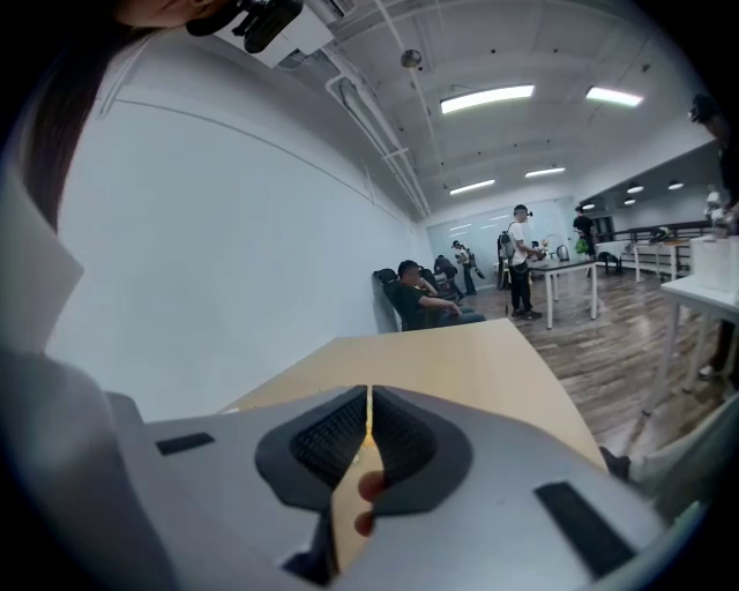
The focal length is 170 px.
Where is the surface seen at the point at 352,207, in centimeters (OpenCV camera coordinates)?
(-18.7, -95.7, 169.5)

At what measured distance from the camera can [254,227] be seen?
30.00 inches

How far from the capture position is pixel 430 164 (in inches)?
139.72

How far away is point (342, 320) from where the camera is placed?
1.266m

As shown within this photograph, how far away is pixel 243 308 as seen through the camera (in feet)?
2.204

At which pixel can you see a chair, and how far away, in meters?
[383,278], 1.753 meters

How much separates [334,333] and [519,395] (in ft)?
3.456

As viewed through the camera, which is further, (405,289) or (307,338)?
(405,289)

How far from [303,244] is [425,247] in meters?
4.267

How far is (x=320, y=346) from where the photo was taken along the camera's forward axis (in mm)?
1030

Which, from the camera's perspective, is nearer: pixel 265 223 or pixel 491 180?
pixel 265 223

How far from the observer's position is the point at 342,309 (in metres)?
1.288

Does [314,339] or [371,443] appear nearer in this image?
[371,443]

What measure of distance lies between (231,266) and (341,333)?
0.812 meters

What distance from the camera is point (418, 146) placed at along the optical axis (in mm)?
2869

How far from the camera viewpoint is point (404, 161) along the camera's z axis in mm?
2135

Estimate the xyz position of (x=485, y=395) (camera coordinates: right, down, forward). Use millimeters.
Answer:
(262, 222, 325)

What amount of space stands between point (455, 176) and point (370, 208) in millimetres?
3689
